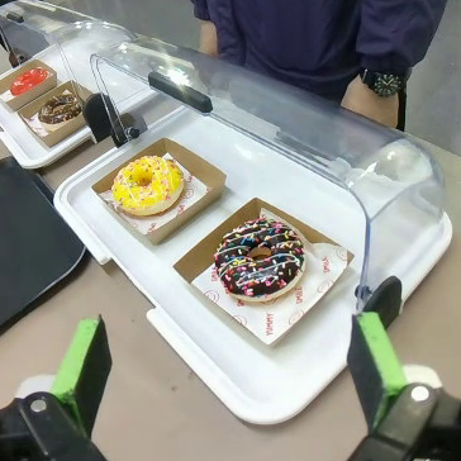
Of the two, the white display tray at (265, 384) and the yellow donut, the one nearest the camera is the white display tray.
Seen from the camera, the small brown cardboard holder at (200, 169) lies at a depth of 59 centimeters.
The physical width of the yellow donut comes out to 9 centimeters.
